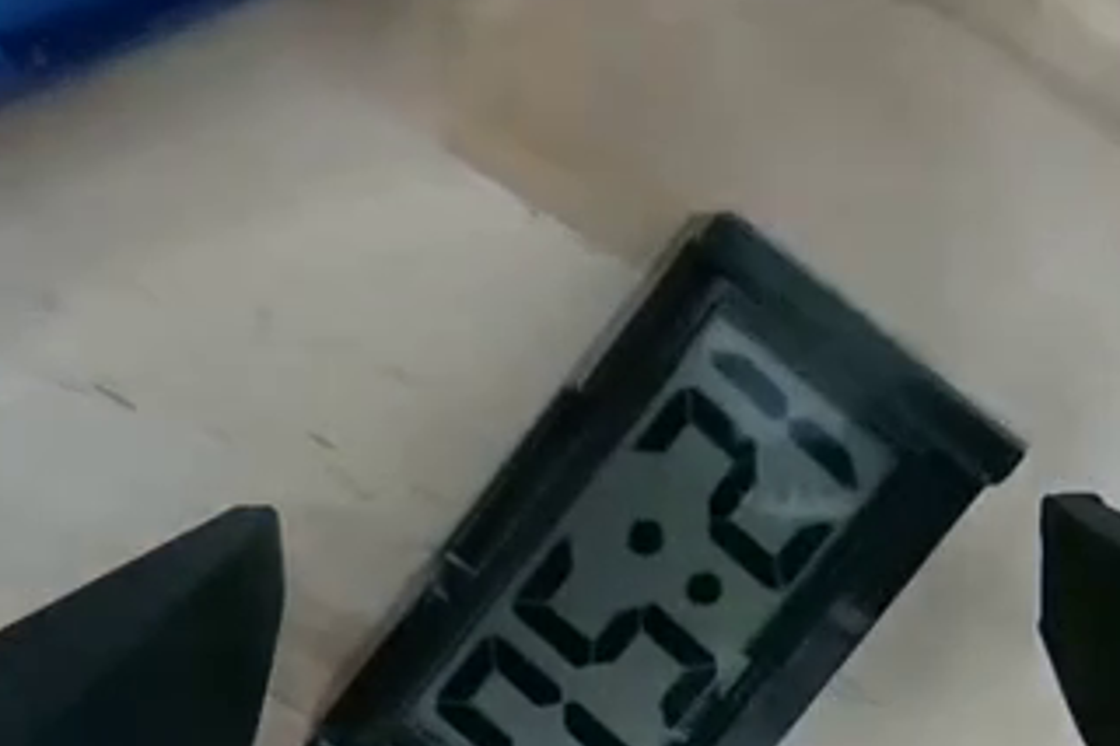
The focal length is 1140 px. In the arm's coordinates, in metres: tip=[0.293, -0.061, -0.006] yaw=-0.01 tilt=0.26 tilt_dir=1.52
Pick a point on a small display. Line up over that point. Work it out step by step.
Small display: pixel (589, 674)
Where the gripper would land: (687, 561)
Gap right in the picture ≈ -0.010 m
Gap up in the picture ≈ -0.009 m
Picture right, in the arm's axes = (cos(yaw), sin(yaw)) = (cos(-0.01), sin(-0.01)) = (1.000, -0.010)
Picture up, in the arm's axes = (-sin(yaw), cos(yaw)) = (0.010, 1.000)
Move = gap right × picture right + gap up × picture up = -0.010 × (1.000, -0.010) + (-0.009) × (0.010, 1.000) = (-0.010, -0.009) m
Goal = tip + move = (0.293, -0.061) + (-0.010, -0.009) = (0.283, -0.070) m
Length of the move = √((-0.010)² + (-0.009)²) = 0.013 m
Lined up before the move (within 0.02 m)? 0.013 < 0.02, so yes
